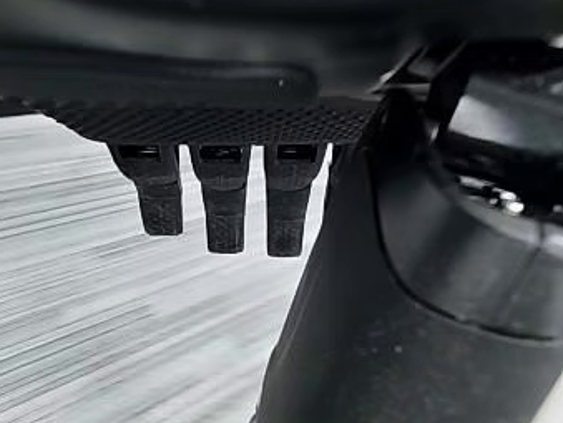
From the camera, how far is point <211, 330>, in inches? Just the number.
28.9
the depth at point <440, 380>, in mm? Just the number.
59
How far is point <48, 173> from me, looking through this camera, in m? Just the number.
0.713
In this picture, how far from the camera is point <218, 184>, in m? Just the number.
0.148
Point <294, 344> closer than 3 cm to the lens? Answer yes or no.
no
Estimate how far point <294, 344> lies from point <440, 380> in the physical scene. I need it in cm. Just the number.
2.0
